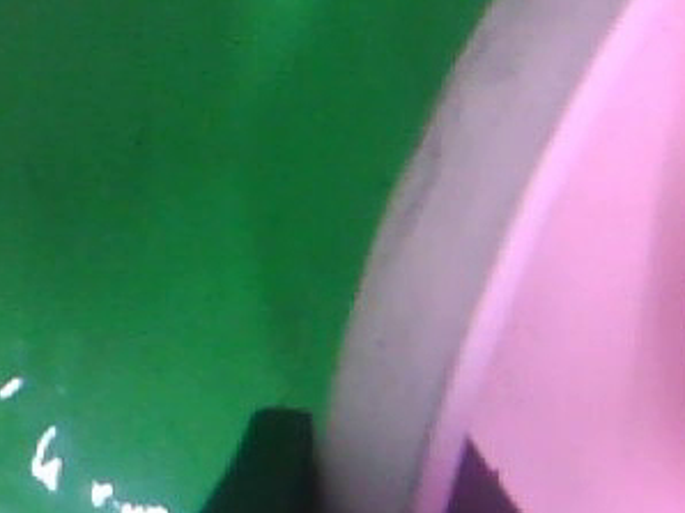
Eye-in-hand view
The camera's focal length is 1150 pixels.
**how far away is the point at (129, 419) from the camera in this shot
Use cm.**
Maybe 18.0 centimetres.

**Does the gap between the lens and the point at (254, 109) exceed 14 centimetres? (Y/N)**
Y

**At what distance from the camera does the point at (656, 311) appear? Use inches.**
Its depth is about 6.0 inches.

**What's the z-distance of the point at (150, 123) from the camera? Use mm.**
About 169 millimetres.

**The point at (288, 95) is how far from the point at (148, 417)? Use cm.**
Looks like 5.5 centimetres.

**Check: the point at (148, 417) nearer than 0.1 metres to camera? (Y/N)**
N

